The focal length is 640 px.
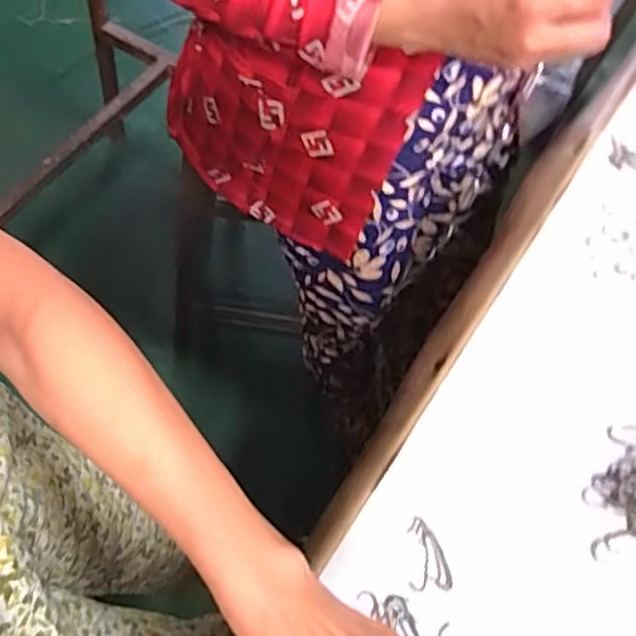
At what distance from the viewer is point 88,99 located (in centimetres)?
171.2

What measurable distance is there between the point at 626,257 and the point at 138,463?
45.7cm

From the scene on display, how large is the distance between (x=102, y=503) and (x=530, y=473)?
0.389 meters

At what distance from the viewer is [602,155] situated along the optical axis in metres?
0.661

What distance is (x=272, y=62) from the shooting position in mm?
644

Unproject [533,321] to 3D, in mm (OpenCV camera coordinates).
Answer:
(163, 6, 565)

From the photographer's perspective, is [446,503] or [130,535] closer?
[446,503]

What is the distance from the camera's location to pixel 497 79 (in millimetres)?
696

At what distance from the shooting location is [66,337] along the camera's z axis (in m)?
0.327

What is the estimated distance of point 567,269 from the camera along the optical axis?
0.593 meters

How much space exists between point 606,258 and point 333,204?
0.276 meters

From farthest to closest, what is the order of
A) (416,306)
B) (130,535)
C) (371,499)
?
(416,306)
(130,535)
(371,499)

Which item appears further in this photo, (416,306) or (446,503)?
(416,306)

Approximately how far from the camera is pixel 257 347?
1261 millimetres

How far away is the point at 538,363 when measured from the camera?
54.4 cm

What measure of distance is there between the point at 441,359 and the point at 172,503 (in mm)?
278

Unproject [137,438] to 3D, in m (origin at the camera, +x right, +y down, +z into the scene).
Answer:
(-0.098, 0.065, 0.329)

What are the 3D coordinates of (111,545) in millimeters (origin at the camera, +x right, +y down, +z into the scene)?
(-217, 239, 627)

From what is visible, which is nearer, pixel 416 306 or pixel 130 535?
pixel 130 535

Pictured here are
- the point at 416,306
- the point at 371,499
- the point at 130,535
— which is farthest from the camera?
the point at 416,306

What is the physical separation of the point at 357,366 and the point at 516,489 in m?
0.514

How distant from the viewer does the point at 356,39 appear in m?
0.506

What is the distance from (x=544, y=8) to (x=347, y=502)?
1.135 ft
